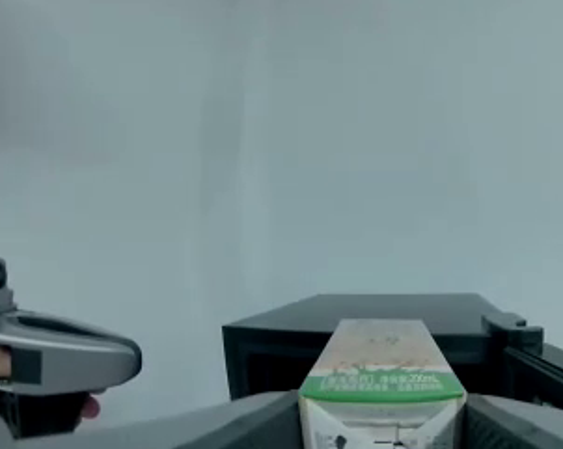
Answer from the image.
Input: Give me the depth of the carton near (383, 421).
Output: Approximately 6.9 cm.
Input: Which is at a greater distance from the camera, the spot at pixel (204, 284) or the spot at pixel (239, 416)?
Output: The spot at pixel (204, 284).
Input: What's the depth to the spot at pixel (226, 416)?
Output: It's about 7.2 cm away.
Input: Ranking the spot at pixel (446, 421) and the spot at pixel (496, 353) by distance from the camera, which comes out farther?
Output: The more distant is the spot at pixel (496, 353).
Input: How far apart, point to point, are the carton near (383, 421) and the spot at pixel (278, 202)?
Output: My estimate is 68.1 cm.
Input: So which is further, the spot at pixel (425, 170) or the spot at pixel (278, 202)?
Output: The spot at pixel (278, 202) lies farther out.
Input: Please determine how far apart the spot at pixel (204, 284) and the spot at pixel (496, 353) are.
Output: About 70.6 cm, straight-line.
Input: how far is the spot at pixel (425, 170) from the spot at pixel (226, 416) in real life
Output: Estimated: 62.6 cm.
